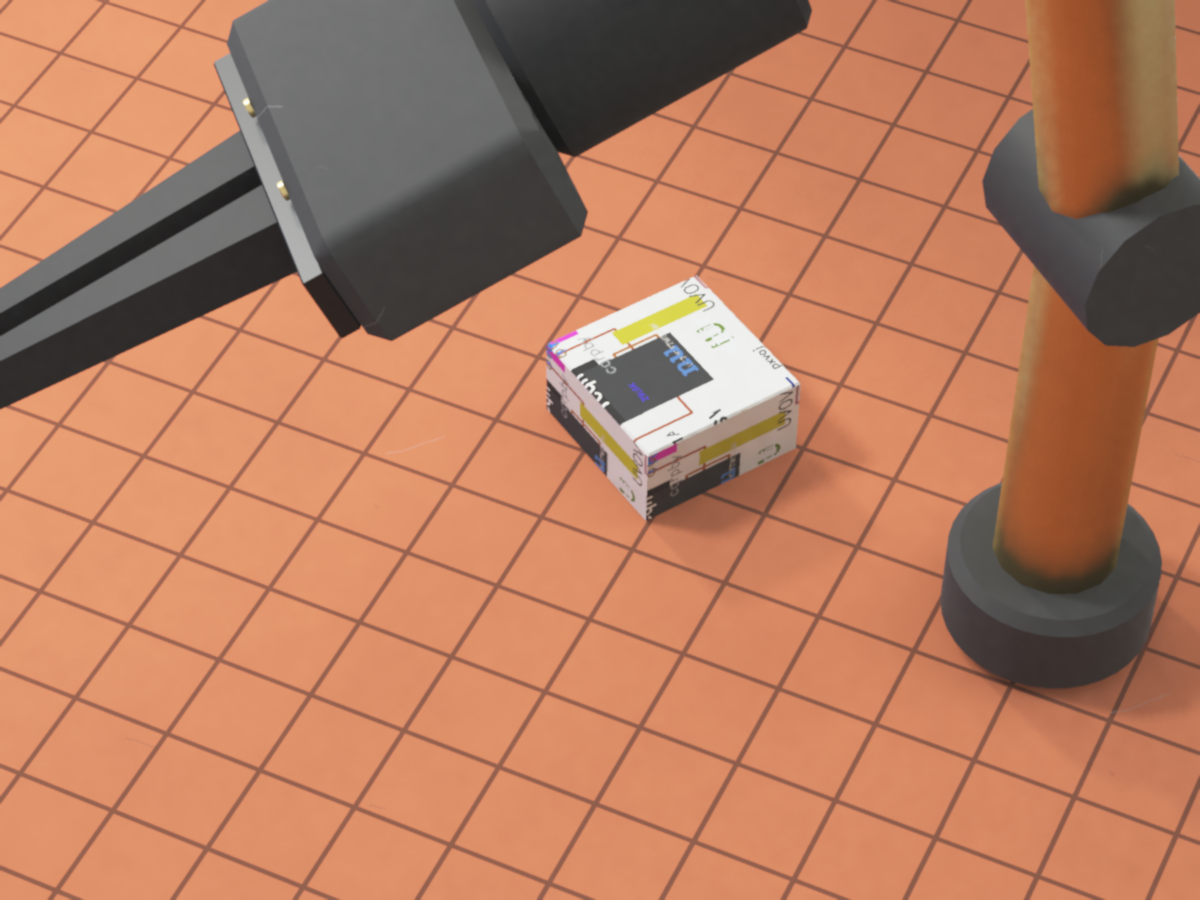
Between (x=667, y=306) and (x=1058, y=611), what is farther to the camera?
(x=667, y=306)

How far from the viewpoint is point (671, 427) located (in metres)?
1.19

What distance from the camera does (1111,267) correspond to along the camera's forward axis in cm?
100.6

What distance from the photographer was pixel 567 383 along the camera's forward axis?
1213mm

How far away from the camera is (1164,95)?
3.215 ft

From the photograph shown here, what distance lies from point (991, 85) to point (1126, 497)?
29.4 cm

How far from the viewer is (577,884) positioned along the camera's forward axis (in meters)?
1.10

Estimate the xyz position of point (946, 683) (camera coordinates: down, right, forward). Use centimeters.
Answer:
(7.9, 11.7, 115.6)

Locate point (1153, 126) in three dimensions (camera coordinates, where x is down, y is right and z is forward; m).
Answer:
(-0.093, 0.159, 0.985)

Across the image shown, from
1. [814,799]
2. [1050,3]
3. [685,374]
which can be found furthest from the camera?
[685,374]

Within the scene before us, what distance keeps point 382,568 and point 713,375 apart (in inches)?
5.30

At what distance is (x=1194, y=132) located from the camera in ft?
4.42

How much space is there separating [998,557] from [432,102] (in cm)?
38.6

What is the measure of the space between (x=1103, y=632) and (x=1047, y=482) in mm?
63

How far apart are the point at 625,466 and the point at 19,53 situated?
338 mm

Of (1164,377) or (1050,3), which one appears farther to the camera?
(1164,377)

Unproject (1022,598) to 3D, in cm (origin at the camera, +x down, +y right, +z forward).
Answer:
(4.9, 14.0, 113.6)

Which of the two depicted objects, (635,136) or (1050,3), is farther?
(635,136)

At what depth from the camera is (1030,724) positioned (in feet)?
3.75

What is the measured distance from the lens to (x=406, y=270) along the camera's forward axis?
819mm

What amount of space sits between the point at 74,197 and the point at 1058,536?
0.42 m

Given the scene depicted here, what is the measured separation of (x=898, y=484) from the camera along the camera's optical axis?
1218mm

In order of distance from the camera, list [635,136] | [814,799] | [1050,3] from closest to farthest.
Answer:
1. [1050,3]
2. [814,799]
3. [635,136]
